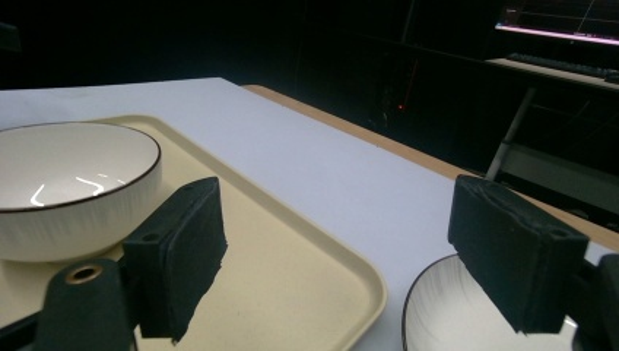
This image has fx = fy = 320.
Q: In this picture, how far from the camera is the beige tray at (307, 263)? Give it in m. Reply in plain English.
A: 0.233 meters, roughly.
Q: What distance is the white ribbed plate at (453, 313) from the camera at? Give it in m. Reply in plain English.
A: That's 0.199 meters.
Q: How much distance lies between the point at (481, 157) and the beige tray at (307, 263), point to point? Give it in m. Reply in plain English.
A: I get 1.716 meters.
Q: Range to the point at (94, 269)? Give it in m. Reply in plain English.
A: 0.061 meters.
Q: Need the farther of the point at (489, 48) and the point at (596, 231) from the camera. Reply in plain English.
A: The more distant is the point at (489, 48).
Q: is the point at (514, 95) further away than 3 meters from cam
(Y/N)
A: N
